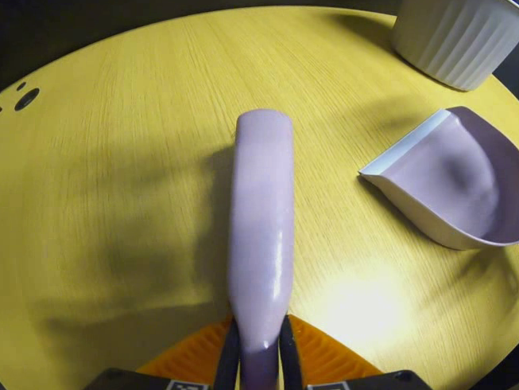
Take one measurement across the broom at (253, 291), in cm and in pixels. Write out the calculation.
Real size ~ 3.2 cm
Edges: (229, 291), (291, 292)
Apparent size = sqrt((291 - 229)**2 + (292 - 291)**2) = 62 px
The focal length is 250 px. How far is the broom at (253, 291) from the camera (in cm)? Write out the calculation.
Distance = focal length * real size / apparent size = 250 * 3.2 / 62 = 12.9 cm
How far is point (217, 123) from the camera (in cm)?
23.5
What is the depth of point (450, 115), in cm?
25.7
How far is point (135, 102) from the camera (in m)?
0.239
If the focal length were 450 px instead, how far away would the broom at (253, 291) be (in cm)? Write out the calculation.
Distance = focal length * real size / apparent size = 450 * 3.2 / 62 = 23.2 cm
